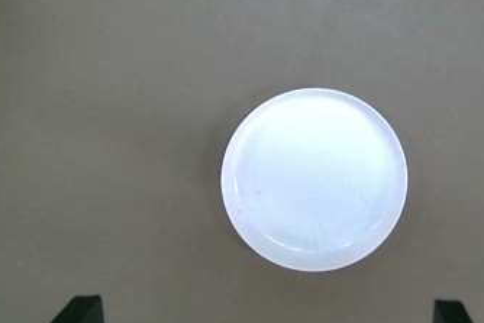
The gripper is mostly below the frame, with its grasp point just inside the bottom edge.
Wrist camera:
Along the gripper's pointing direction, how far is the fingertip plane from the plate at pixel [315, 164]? 0.400 m
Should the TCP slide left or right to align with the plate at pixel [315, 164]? right
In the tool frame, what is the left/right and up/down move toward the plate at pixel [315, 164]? 0.019 m to the right and 0.042 m down
